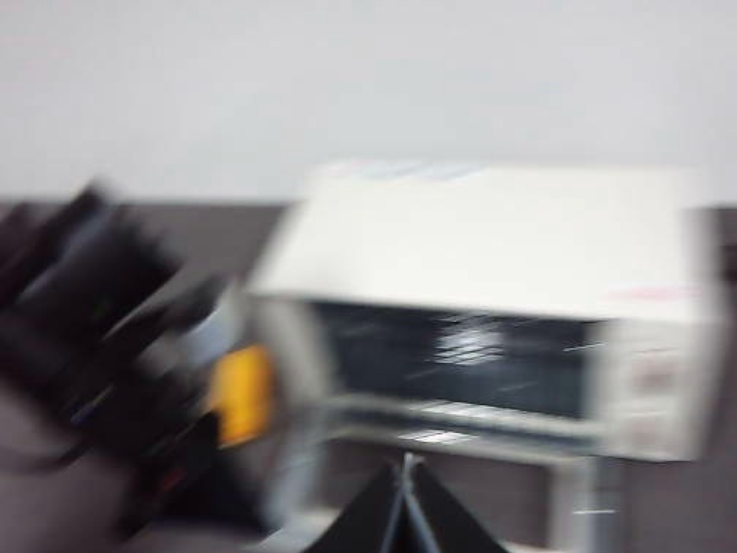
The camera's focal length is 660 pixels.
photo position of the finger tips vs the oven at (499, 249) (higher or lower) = Lower
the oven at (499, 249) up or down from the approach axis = Down
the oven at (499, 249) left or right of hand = Right
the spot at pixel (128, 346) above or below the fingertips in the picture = Above
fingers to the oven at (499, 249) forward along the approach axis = 0.422 metres
